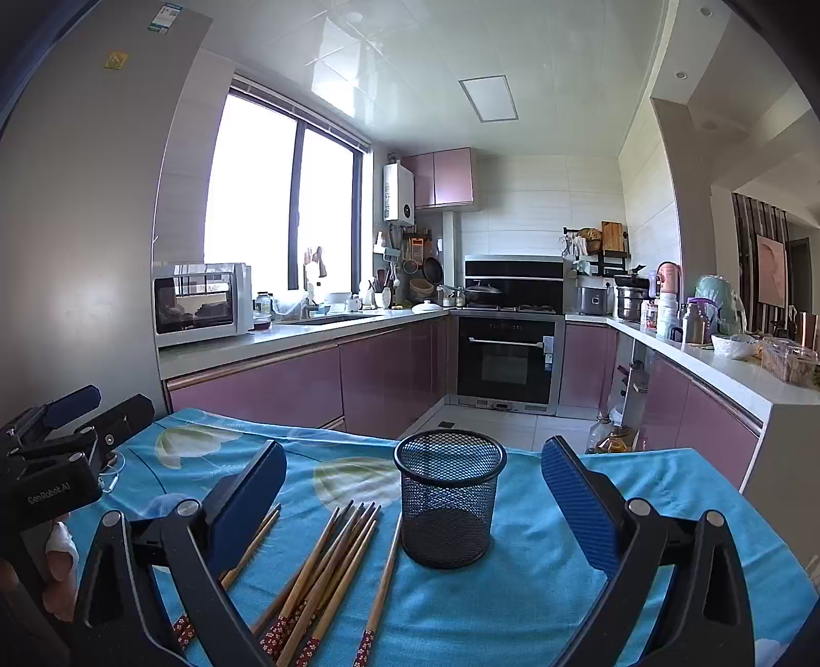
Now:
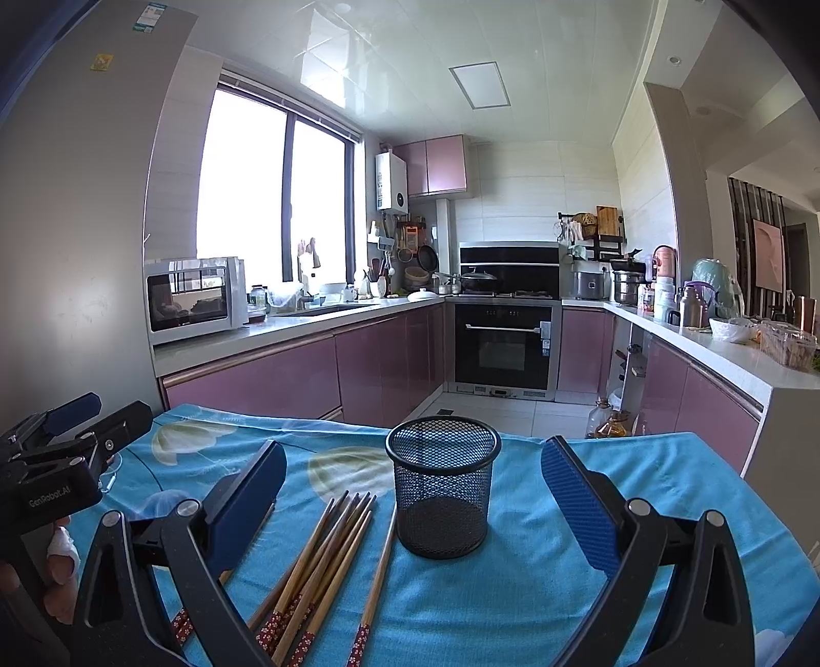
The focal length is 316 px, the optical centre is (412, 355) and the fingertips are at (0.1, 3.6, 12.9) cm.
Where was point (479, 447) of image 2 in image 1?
[485, 460]
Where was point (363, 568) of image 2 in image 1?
[367, 576]
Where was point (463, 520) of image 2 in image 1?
[467, 530]
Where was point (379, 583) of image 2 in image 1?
[384, 591]
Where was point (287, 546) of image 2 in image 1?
[292, 553]
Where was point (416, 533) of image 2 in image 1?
[421, 543]
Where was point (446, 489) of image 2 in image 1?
[451, 501]
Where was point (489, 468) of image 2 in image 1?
[494, 481]
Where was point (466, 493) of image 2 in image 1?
[472, 505]
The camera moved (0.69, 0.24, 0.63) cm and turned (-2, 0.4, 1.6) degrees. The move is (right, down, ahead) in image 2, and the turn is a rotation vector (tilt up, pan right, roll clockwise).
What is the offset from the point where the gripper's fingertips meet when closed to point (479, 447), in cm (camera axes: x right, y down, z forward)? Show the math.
In image 1: (485, 460)
Lens distortion: small
Corrected for the turn = (485, 460) rotated by (2, -0.4, -1.6) degrees = (485, 446)
Disparity in x = 485 - 479 = 6 px, too small to triangulate
Estimated depth ≈ 24.7 cm
Right of the camera ≈ 5.5 cm
Down from the camera ≈ 7.5 cm
Offset = (right, down, depth) - fingertips = (5.5, 7.5, 24.7) - (0.1, 3.6, 12.9) = (5.4, 3.9, 11.8) cm
If I closed now, would that point be between the fingertips? no
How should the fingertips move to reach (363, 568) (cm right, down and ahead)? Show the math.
In image 1: (367, 576)
Lens distortion: too large to triangulate
Estimated depth ≈ 21.2 cm
Right of the camera ≈ -4.0 cm
Down from the camera ≈ 17.3 cm
Offset = (right, down, depth) - fingertips = (-4.0, 17.3, 21.2) - (0.1, 3.6, 12.9) = (-4.1, 13.7, 8.3) cm
If I closed now, would that point be between the fingertips? no
